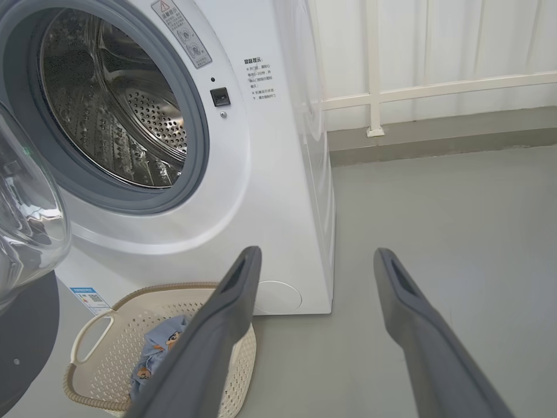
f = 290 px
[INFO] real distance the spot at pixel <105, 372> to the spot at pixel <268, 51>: 57.5cm
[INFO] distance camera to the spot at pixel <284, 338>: 56.5cm
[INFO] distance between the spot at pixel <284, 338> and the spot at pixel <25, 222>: 44.1cm
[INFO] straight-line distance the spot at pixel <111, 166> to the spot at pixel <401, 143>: 91.6cm
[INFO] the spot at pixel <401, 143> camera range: 103.2cm
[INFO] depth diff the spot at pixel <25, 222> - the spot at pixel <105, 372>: -18.6cm
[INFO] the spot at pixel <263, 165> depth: 39.3cm
